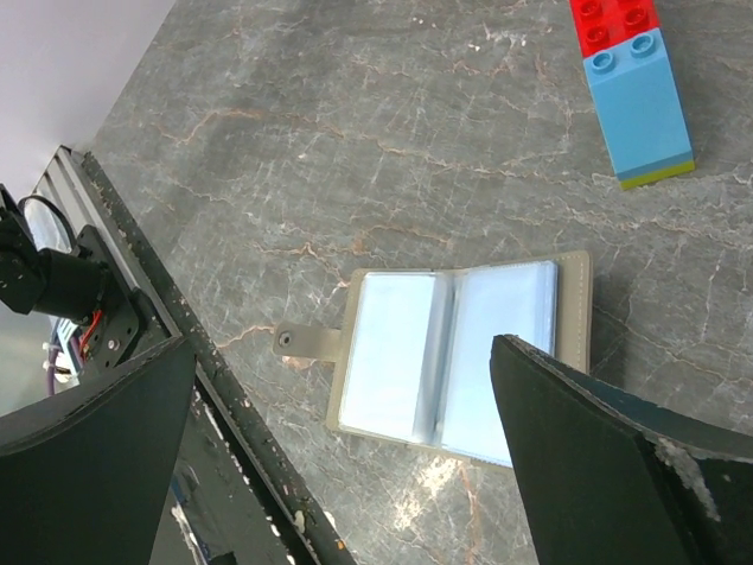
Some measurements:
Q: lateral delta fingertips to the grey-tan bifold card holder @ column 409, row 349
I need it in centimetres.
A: 3.7 cm right
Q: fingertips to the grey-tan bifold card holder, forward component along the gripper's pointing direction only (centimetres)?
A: 7.5 cm
